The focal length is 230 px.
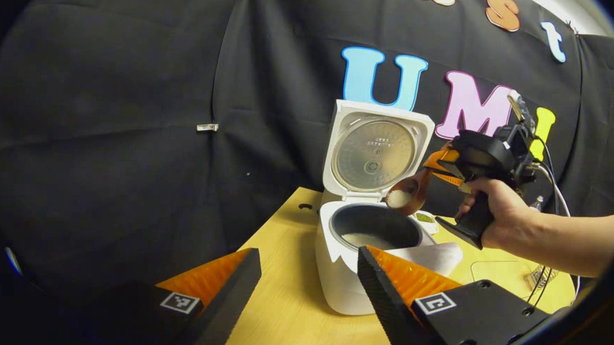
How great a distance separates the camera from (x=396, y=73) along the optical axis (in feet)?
2.296

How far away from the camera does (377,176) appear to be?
52.7cm

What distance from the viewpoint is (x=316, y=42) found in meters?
0.710

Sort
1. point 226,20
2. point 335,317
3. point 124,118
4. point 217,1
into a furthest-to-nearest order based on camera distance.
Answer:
point 226,20, point 217,1, point 124,118, point 335,317

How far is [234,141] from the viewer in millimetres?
916

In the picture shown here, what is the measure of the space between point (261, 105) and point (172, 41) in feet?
1.501

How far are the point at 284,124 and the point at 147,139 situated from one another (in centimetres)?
52.2

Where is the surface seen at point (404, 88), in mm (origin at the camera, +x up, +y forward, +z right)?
(342, 716, 363)

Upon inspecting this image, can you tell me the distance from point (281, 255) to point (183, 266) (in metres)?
0.694

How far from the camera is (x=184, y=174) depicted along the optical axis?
0.797 m

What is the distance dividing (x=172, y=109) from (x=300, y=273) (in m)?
0.697

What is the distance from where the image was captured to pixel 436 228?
2.211 feet

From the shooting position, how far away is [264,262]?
1.542 ft

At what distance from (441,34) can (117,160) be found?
1230mm

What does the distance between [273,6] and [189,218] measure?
1085mm

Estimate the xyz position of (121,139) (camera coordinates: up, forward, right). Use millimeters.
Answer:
(90, 491, -550)

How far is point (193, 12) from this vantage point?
521 mm

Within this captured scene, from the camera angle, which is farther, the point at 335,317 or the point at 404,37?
the point at 404,37

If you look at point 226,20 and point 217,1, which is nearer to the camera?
point 217,1

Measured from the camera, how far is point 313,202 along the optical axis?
32.60 inches

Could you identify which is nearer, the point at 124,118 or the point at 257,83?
the point at 124,118

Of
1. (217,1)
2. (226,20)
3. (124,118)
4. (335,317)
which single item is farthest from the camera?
(226,20)

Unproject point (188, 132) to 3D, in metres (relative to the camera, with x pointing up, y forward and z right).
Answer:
(0.164, 0.758, -0.454)
